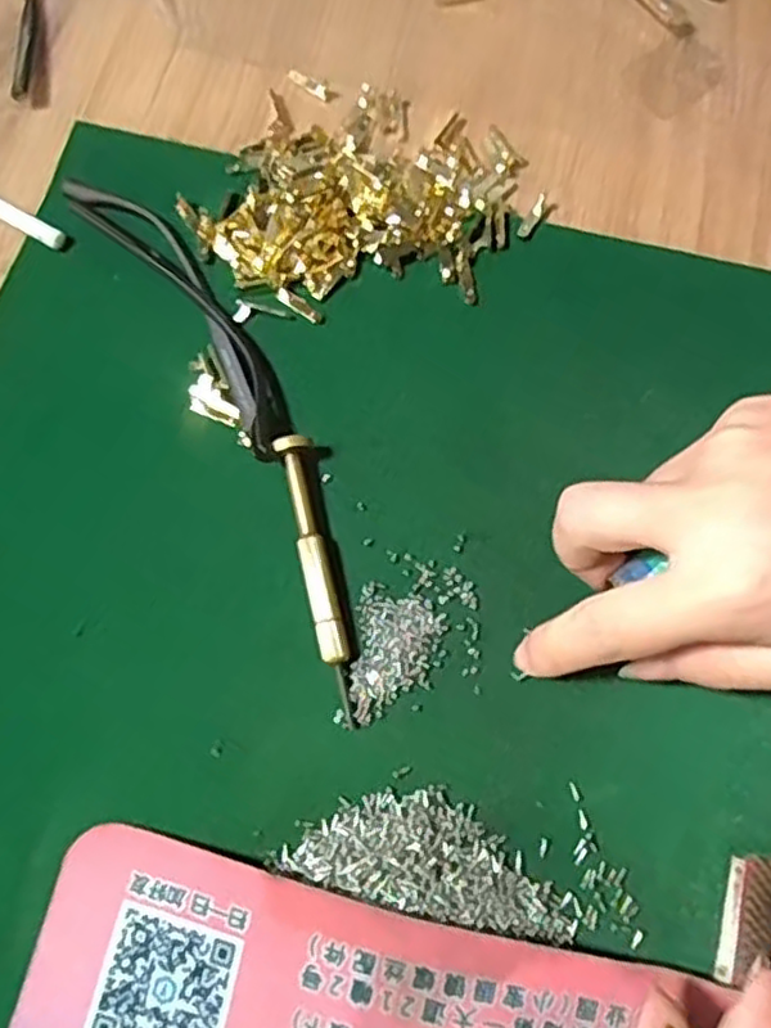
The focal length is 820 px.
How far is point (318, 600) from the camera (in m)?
0.259
